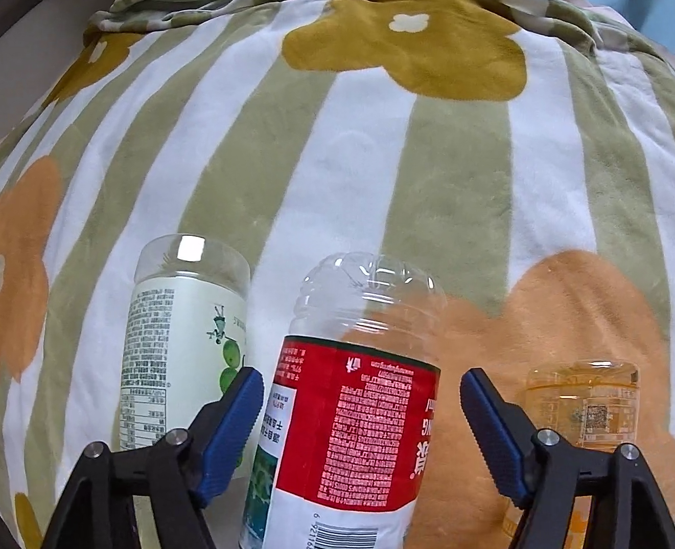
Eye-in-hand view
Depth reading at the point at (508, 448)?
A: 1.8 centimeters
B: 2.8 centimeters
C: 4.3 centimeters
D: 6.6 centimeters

D

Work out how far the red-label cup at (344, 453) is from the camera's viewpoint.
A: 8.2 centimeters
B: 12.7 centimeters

A

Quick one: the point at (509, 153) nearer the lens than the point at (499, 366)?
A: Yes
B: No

B

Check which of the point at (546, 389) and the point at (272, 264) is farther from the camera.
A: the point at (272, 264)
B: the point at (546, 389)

A

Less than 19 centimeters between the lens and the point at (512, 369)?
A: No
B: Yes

B

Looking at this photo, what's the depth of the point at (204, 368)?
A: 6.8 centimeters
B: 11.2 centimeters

B

